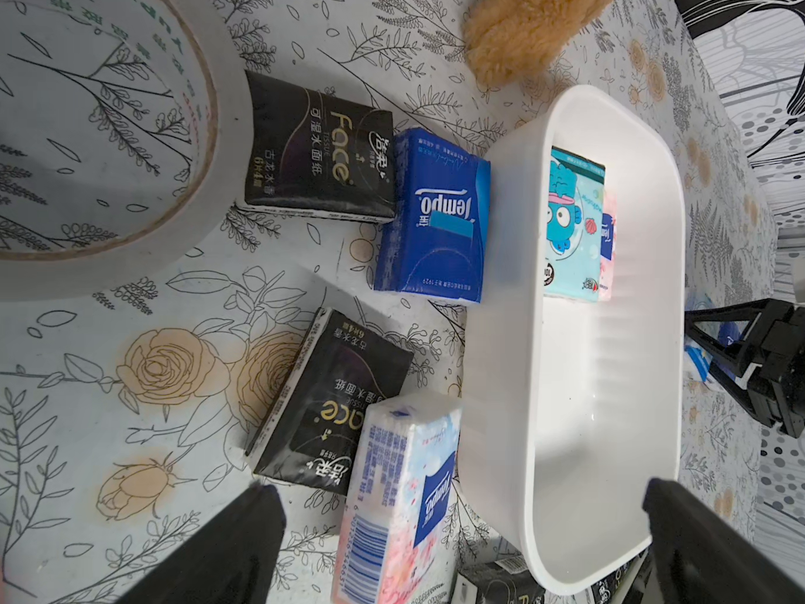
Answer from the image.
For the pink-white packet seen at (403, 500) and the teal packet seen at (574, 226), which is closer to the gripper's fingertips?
The pink-white packet
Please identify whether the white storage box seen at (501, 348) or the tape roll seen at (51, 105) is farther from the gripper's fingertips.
The tape roll
